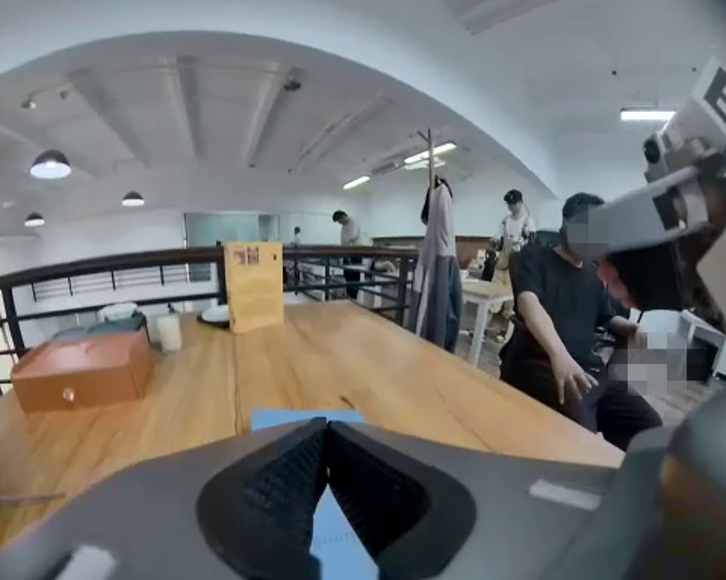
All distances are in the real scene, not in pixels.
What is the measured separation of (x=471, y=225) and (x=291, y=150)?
15.222 feet

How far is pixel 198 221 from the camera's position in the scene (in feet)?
16.58

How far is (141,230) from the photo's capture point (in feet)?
13.37

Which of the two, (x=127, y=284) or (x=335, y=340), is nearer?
(x=335, y=340)

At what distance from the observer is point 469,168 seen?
16.207 ft

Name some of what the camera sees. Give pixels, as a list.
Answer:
- blue cover (341, 555)

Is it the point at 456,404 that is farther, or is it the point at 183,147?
the point at 183,147

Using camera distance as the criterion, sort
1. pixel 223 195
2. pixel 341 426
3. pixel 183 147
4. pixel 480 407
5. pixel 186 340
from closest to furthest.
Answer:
pixel 341 426 → pixel 480 407 → pixel 186 340 → pixel 183 147 → pixel 223 195

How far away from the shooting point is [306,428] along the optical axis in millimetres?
90

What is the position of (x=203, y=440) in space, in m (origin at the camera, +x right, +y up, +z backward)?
(-0.195, -0.190, -0.205)

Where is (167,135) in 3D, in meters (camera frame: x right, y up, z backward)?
(-3.825, 3.363, -3.155)

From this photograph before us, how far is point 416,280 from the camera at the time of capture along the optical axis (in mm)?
1361

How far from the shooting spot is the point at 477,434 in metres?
0.27

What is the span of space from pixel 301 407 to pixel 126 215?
7045 millimetres

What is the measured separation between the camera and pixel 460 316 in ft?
4.26

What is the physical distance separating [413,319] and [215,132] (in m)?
5.51

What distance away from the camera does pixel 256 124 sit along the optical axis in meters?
3.69

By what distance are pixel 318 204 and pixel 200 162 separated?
11.607ft
